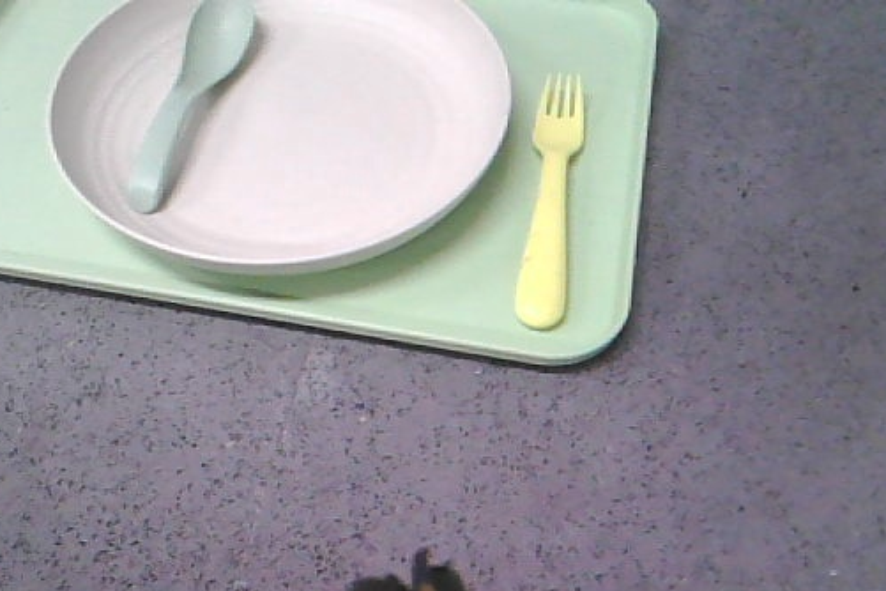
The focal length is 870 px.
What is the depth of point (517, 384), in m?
0.37
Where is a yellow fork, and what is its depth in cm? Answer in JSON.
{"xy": [561, 119], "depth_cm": 45.0}
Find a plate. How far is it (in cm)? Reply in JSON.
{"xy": [359, 119], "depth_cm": 45.6}
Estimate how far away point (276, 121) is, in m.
0.46
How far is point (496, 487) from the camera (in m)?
0.35
